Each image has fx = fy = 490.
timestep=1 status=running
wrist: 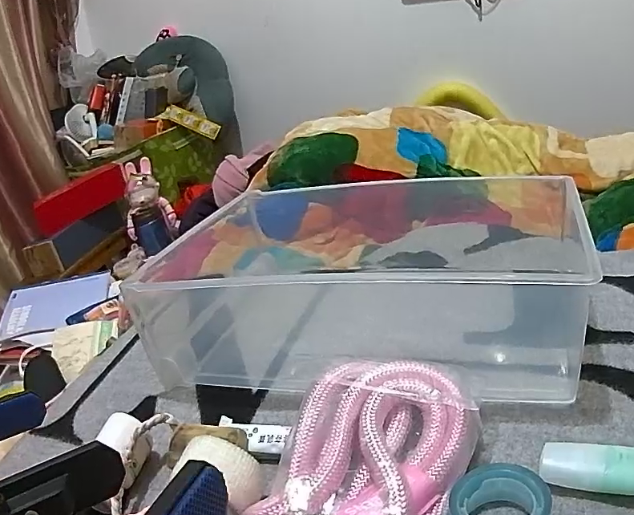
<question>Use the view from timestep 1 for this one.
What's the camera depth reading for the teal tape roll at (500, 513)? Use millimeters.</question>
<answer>165</answer>
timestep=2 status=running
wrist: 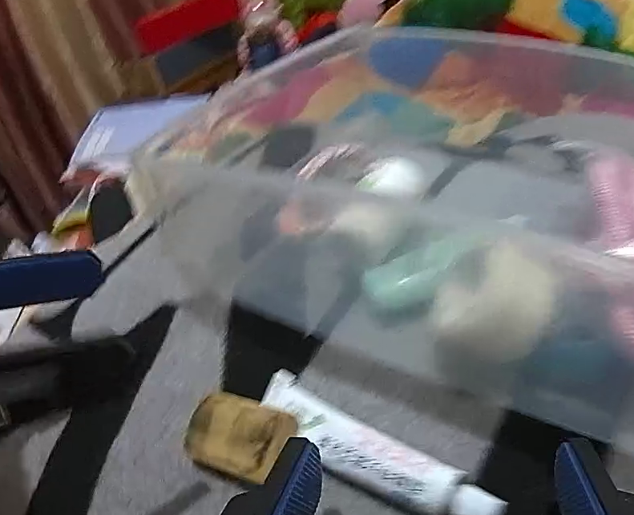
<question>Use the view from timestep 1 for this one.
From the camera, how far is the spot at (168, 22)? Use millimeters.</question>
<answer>1915</answer>
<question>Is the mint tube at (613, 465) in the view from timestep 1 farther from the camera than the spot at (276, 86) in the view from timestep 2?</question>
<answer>no</answer>
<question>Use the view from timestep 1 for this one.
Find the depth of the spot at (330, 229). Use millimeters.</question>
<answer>391</answer>
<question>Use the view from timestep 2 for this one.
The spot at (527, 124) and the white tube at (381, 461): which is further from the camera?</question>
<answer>spot at (527, 124)</answer>
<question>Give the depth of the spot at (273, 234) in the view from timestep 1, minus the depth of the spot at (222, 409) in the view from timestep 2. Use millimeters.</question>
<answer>261</answer>
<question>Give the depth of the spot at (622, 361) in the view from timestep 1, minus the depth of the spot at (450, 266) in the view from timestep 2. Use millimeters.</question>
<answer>105</answer>
